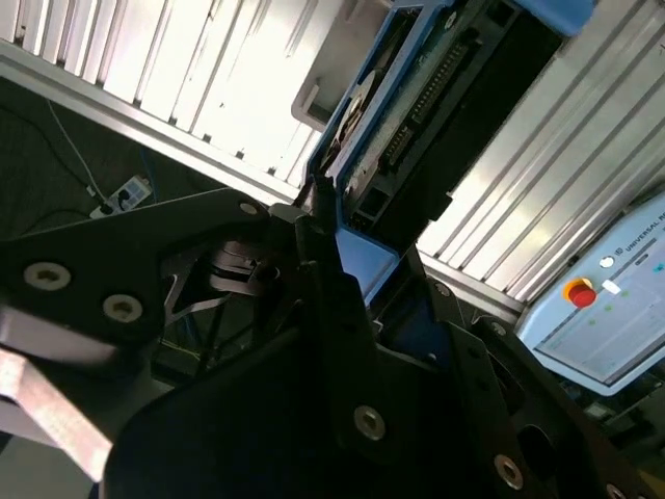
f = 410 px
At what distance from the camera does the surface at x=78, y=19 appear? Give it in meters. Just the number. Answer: 0.398
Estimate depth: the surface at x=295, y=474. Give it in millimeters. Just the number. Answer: 59
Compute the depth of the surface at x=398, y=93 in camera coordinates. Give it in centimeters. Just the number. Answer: 12.8
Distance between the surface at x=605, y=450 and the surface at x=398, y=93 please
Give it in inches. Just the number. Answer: 4.2
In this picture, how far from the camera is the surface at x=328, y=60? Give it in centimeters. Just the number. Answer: 41.7
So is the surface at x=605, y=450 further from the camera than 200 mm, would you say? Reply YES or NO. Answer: NO
